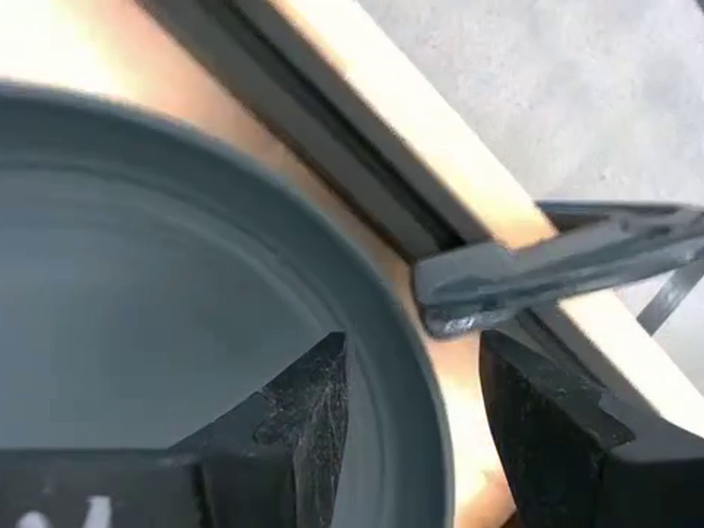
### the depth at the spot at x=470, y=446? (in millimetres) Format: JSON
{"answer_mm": 157}

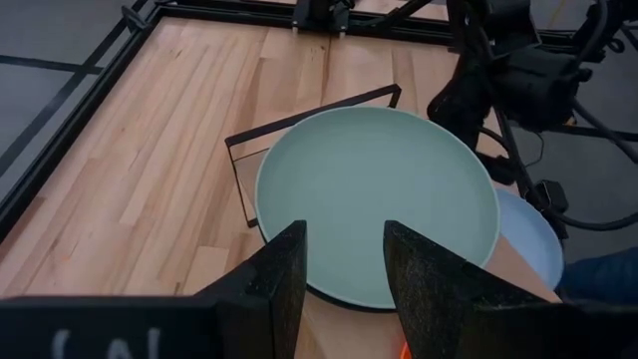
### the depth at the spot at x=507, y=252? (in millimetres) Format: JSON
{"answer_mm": 297}

